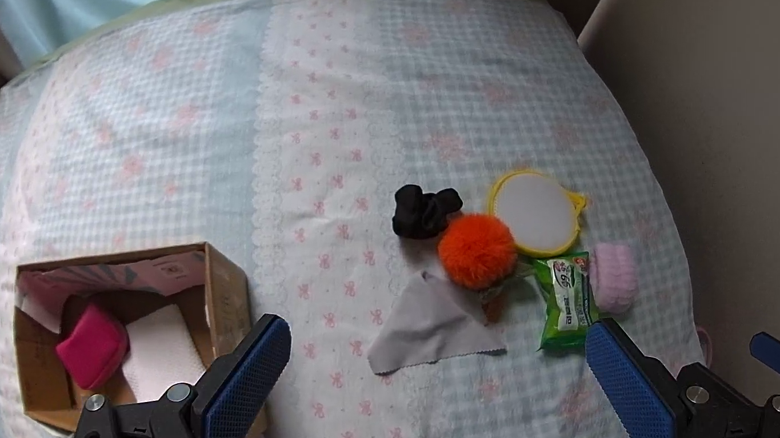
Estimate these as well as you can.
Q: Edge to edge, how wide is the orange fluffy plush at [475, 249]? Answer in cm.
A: 7.2 cm
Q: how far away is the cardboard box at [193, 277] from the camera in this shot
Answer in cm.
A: 28.7 cm
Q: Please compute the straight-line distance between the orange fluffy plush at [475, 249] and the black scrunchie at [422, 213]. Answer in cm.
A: 6.7 cm
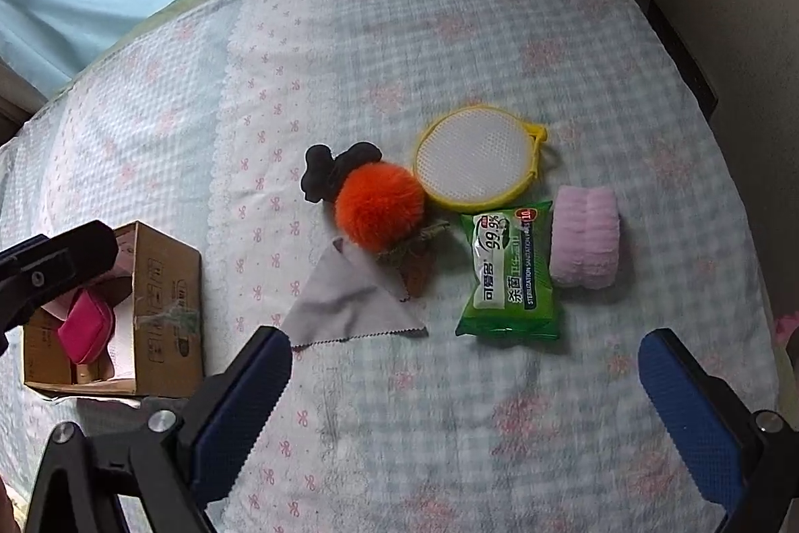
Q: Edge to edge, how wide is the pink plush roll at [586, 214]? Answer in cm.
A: 5.0 cm
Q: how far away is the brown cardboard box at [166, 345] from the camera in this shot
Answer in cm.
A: 30.9 cm
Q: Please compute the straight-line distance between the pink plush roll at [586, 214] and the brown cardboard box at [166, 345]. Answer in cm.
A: 39.8 cm
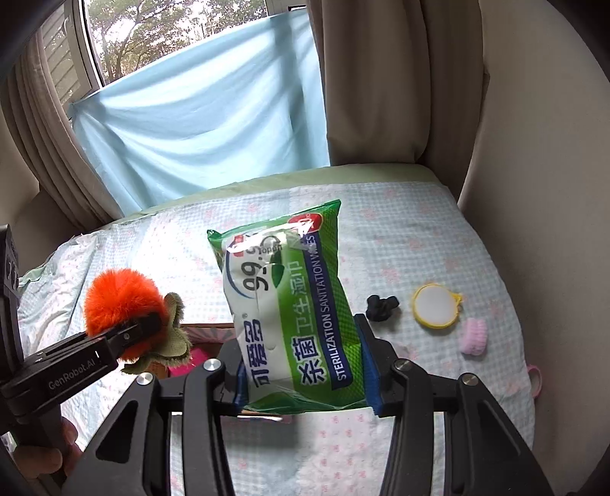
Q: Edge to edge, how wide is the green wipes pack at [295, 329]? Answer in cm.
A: 4.6 cm
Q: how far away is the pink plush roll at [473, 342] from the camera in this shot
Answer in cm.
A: 36.5 cm
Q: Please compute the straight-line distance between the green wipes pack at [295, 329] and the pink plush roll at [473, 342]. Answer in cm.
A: 46.2 cm
